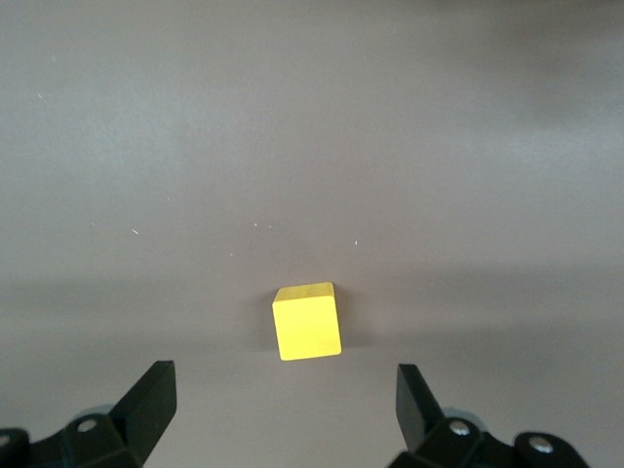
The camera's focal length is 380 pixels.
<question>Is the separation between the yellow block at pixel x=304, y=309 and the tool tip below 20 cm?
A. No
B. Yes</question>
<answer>B.</answer>
